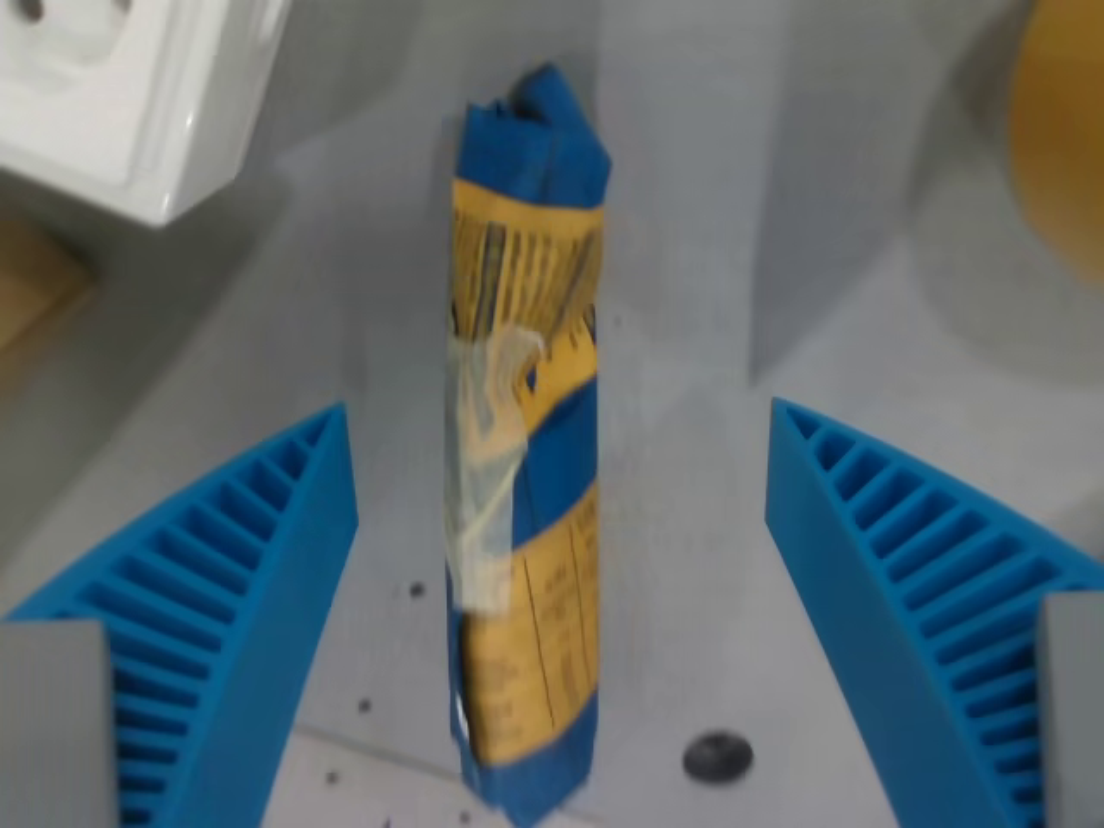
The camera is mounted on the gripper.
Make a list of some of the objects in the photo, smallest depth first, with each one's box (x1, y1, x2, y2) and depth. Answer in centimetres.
- white plastic power socket: [0, 0, 290, 226]; 15.1 cm
- blue and yellow wrapper: [445, 67, 611, 828]; 16.7 cm
- yellow round object: [1011, 0, 1104, 281]; 18.3 cm
- brown cardboard box: [0, 217, 91, 390]; 19.0 cm

